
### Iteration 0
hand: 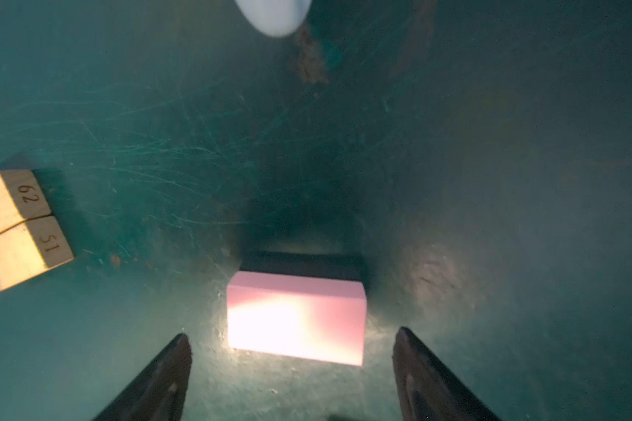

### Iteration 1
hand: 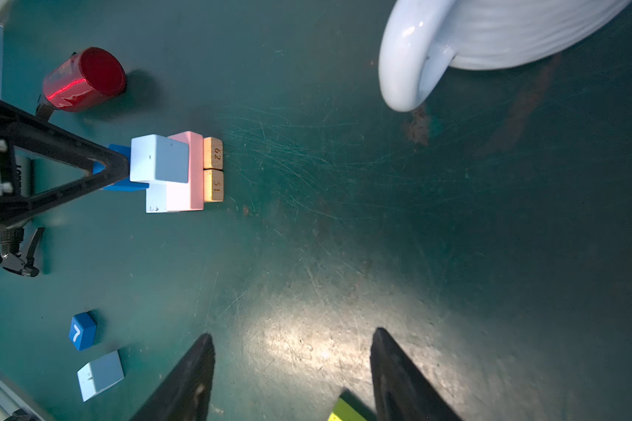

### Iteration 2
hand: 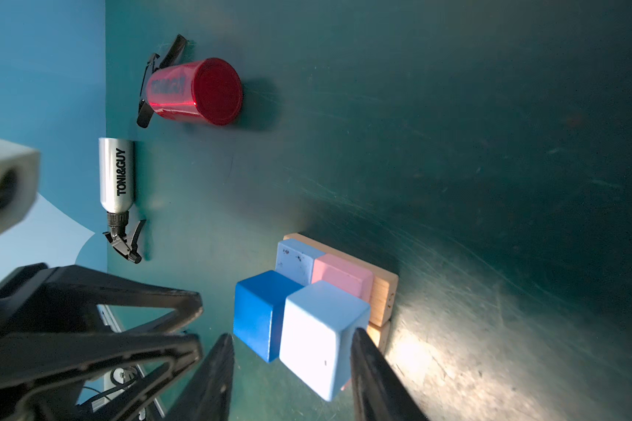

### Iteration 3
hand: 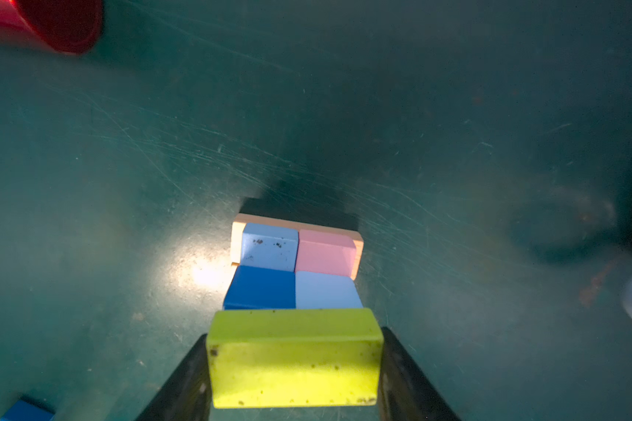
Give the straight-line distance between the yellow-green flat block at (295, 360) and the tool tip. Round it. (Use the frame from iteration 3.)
0.01m.
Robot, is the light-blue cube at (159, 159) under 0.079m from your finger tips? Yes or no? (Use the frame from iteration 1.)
No.
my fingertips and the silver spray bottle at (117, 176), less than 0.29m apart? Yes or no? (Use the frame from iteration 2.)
No.
